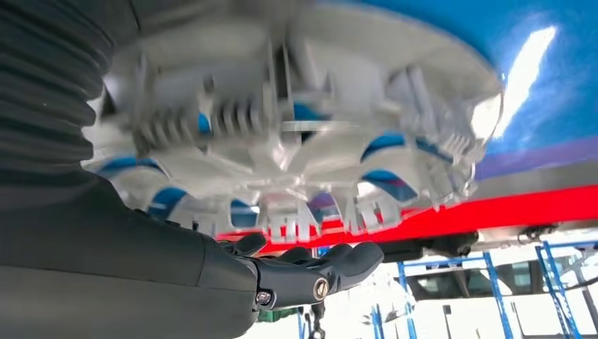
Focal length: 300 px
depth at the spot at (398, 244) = 121 cm.
